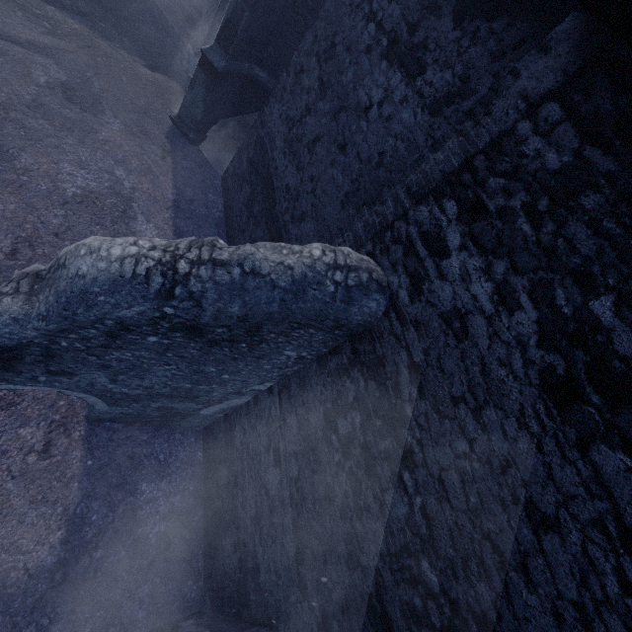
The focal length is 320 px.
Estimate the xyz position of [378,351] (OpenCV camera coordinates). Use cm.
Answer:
(62, 35, 313)

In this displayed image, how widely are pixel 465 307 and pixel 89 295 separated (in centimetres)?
305

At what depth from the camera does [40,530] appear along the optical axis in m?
4.12

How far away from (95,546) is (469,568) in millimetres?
4882

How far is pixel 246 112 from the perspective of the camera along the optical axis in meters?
9.74

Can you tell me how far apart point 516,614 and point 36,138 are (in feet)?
33.0

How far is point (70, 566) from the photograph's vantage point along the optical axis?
4145mm

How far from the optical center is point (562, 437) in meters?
1.93

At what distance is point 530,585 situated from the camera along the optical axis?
192cm

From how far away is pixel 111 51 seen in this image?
364 inches

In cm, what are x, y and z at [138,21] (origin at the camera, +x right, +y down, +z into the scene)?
(-610, -1014, 1088)

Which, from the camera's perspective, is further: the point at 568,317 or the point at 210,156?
the point at 210,156

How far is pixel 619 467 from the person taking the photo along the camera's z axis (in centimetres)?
173

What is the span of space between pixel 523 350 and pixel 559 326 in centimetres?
26

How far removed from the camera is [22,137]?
6383mm

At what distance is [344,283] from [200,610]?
17.8 feet

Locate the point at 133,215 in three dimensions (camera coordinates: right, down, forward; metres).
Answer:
(-4.15, -2.28, 7.20)

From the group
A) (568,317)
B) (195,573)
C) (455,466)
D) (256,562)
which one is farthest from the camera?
(195,573)

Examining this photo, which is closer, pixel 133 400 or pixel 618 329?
pixel 618 329

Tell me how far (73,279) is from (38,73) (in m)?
8.32

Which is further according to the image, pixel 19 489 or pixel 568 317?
pixel 19 489

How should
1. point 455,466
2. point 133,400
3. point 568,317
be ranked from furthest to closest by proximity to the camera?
point 133,400 > point 455,466 > point 568,317

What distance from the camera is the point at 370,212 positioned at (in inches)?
140
